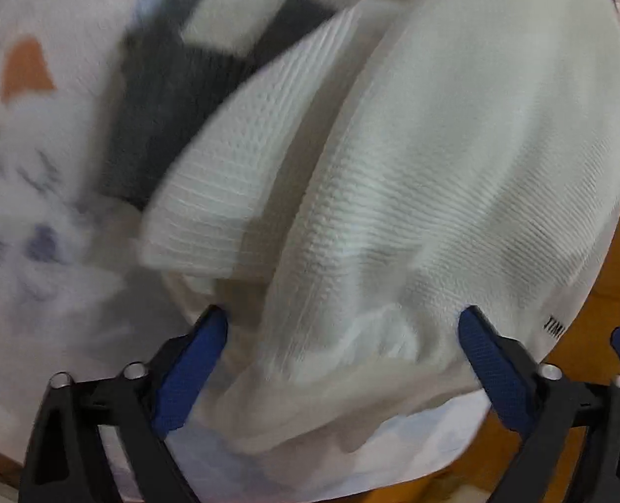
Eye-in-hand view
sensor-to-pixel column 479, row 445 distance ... 48 cm
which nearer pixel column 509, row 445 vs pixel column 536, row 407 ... pixel column 536, row 407
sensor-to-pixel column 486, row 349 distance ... 10 cm
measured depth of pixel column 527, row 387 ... 7 cm
